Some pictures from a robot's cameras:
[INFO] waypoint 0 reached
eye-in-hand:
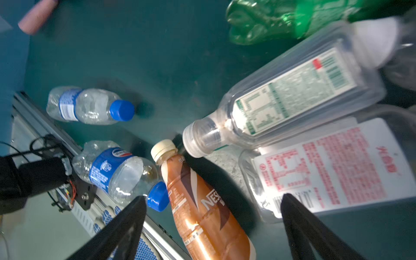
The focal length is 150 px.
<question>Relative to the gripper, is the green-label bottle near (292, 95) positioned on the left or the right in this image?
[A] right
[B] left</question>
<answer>A</answer>
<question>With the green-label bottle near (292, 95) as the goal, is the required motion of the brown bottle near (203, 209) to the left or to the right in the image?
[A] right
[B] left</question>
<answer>A</answer>
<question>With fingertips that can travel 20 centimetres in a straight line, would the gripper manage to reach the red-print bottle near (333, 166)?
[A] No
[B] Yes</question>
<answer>B</answer>
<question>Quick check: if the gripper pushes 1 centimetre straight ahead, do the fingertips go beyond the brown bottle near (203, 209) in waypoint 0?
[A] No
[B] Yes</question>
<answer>A</answer>
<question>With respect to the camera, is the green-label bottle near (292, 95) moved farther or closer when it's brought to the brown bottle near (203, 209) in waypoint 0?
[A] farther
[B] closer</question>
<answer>A</answer>
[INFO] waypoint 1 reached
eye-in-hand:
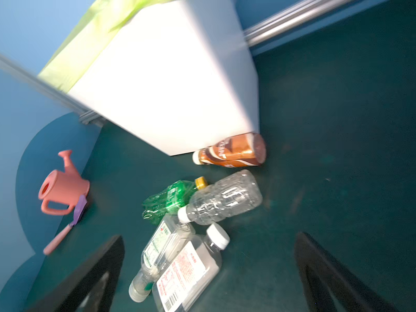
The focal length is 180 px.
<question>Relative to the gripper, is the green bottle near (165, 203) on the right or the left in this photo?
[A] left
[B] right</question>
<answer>A</answer>
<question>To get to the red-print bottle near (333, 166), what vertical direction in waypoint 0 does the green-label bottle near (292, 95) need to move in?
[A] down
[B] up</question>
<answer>A</answer>
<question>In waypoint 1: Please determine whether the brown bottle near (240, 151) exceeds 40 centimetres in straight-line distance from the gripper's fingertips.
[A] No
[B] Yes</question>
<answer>A</answer>
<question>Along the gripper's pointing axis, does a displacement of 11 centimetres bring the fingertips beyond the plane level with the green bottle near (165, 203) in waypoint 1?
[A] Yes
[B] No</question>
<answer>B</answer>
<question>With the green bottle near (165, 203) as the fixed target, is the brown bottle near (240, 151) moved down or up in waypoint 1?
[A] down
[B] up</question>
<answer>A</answer>
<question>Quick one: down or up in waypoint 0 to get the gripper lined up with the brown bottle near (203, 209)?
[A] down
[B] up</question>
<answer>A</answer>
